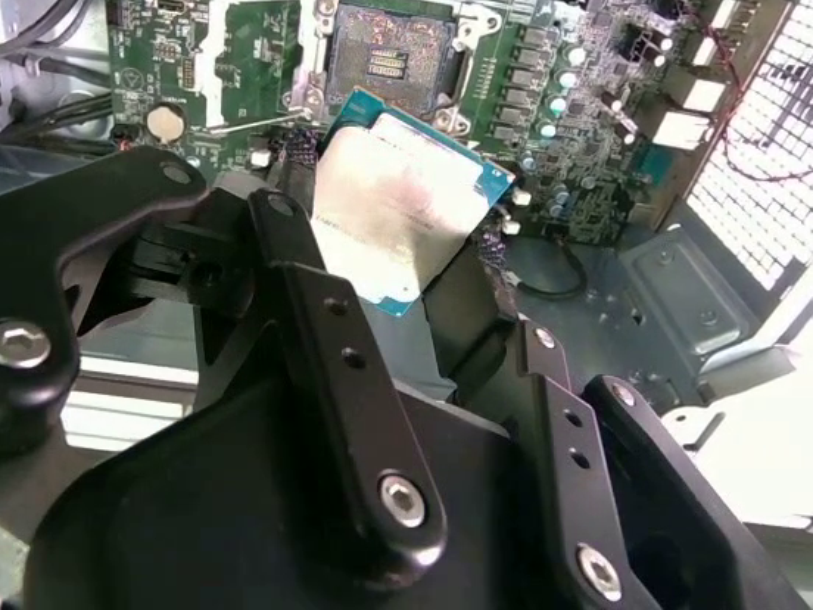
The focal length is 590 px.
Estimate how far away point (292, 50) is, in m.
0.298
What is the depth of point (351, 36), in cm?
29.0
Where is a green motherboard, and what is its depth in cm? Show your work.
Position in the image: (483, 16)
Edge pixels: (114, 73), (664, 73)
Size in the image = 664 - 114 = 550 px
True size ~ 28.5 cm
Distance from the camera = focal length * true size / size in the image = 590 * 28.5 / 550 = 30.6 cm
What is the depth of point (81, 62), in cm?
31.9
